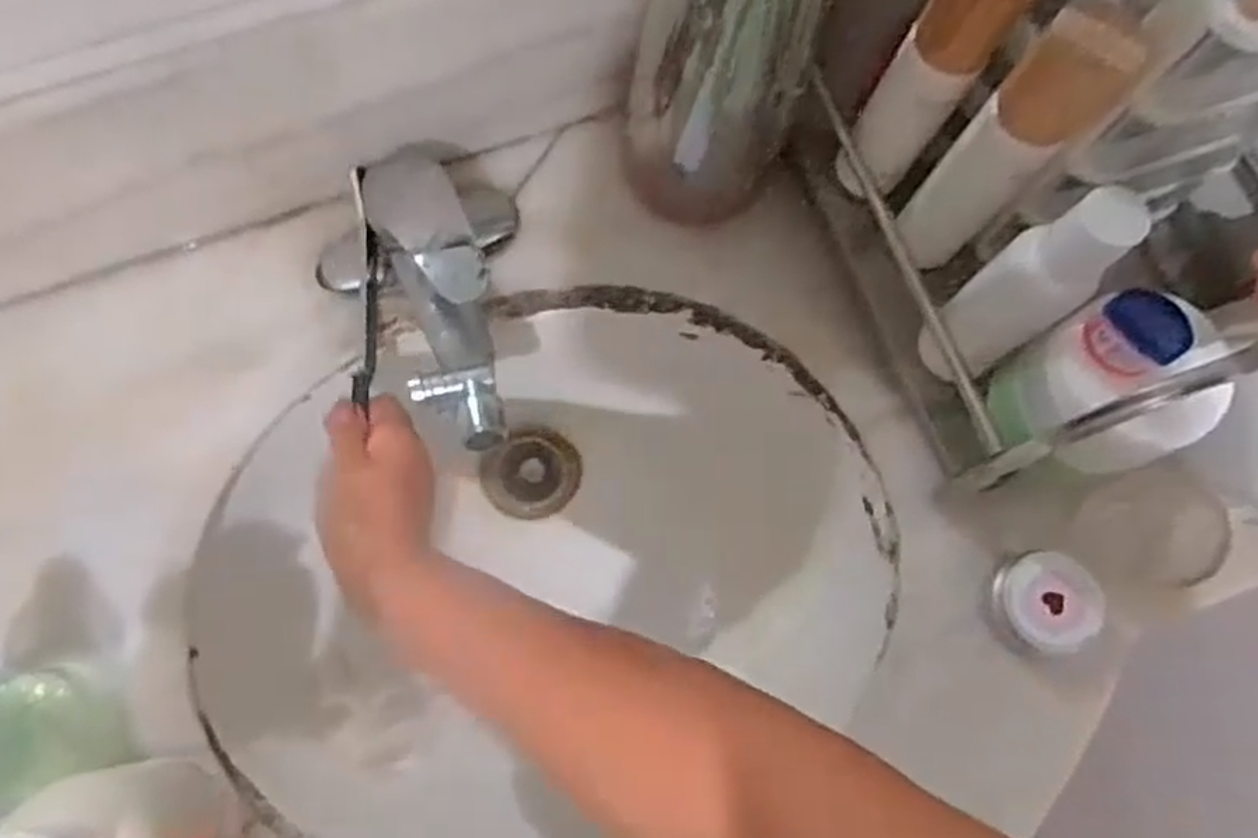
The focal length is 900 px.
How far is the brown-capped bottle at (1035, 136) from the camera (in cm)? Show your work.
Opposite edges: (1124, 28), (904, 247)
Real span ≈ 14.8 cm
Apparent span = √((1124 - 904)² + (247 - 28)²) = 310 px
Distance from the camera = focal length · real span / apparent span = 900 · 14.8 / 310 = 43.0 cm
